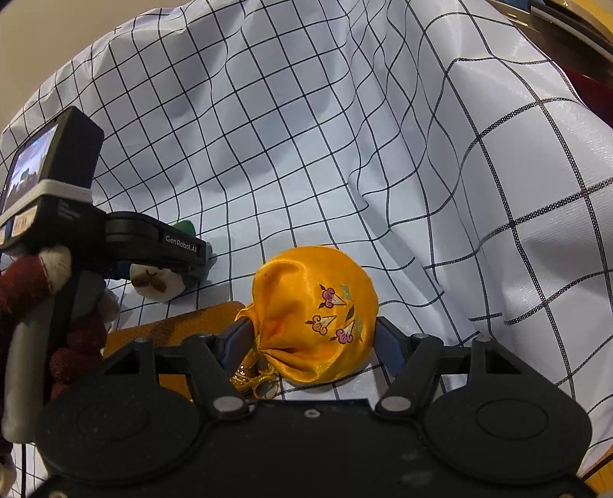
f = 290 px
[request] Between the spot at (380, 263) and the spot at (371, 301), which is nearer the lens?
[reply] the spot at (371, 301)
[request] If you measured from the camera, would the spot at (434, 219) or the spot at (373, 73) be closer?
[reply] the spot at (434, 219)
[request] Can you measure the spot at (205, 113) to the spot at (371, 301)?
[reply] 0.295 m
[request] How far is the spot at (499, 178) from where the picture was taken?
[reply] 0.099 m
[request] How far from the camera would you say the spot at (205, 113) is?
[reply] 0.294 m
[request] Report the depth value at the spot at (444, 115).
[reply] 0.136 m
